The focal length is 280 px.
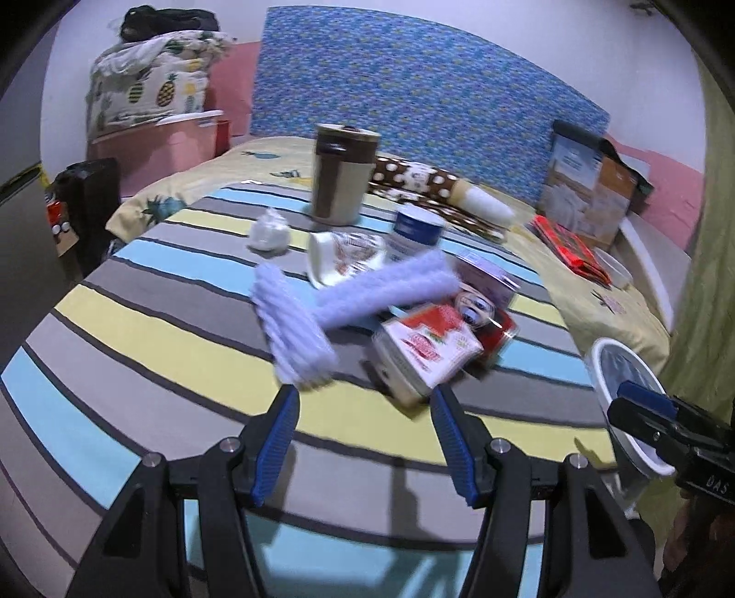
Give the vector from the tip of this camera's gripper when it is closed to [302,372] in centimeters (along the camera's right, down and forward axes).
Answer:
(-3.9, 0.0, 4.3)

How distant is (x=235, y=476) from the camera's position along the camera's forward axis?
0.064 metres

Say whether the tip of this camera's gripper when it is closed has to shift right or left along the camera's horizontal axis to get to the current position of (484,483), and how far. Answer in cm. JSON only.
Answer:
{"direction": "right", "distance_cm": 3.3}

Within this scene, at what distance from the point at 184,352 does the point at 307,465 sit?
0.388 feet

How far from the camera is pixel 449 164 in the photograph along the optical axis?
1266 mm

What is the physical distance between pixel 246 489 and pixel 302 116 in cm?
156.4

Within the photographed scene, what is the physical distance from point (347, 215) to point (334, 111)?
3.875ft

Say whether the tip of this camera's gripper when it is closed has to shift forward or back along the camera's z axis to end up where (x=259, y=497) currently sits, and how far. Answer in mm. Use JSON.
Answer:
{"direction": "back", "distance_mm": 69}

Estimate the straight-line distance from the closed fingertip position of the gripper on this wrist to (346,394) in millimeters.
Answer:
58

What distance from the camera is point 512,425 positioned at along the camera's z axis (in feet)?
0.621

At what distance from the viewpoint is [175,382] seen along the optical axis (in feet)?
0.511

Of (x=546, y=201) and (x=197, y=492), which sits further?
(x=546, y=201)

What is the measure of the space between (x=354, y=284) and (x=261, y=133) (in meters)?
1.503

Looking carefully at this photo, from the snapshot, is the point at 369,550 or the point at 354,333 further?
the point at 354,333

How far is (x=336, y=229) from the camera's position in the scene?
1.221ft

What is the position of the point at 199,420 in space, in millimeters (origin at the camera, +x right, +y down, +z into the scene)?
(-100, 63, 143)

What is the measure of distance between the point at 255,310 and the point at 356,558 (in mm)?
195

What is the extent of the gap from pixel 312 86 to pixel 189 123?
2.251ft

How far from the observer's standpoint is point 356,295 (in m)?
0.200

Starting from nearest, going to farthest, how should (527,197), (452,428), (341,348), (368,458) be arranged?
(452,428)
(368,458)
(341,348)
(527,197)

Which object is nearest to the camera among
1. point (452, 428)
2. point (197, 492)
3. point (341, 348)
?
point (197, 492)

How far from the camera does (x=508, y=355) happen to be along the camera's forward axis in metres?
0.251

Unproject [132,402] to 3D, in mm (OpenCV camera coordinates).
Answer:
(-152, 56, 133)

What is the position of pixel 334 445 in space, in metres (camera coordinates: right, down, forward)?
(-0.017, 0.076, 0.155)

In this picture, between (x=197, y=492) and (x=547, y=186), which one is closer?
(x=197, y=492)

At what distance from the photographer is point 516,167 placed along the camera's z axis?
120.6 cm

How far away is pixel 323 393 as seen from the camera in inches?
7.13
